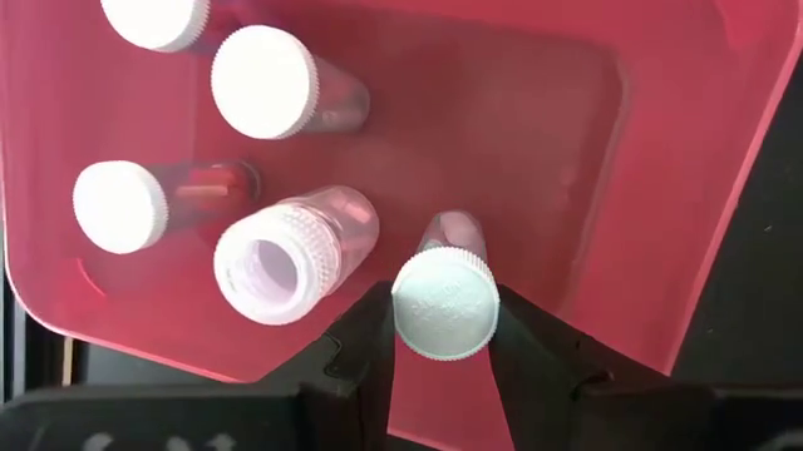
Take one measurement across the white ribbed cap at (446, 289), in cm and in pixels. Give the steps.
Physical span ≈ 2.8 cm
Edge pixels: (446, 247), (446, 360)
Apparent span = 360 - 247 = 113 px
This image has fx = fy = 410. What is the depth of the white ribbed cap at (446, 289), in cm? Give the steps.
Distance from the camera = focal length × physical span / apparent span = 410 × 2.8 / 113 = 10.2 cm
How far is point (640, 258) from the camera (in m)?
0.156
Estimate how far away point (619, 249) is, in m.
0.157
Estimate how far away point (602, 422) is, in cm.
5.2
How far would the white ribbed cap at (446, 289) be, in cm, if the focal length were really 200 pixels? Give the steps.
Distance from the camera = focal length × physical span / apparent span = 200 × 2.8 / 113 = 5.0 cm
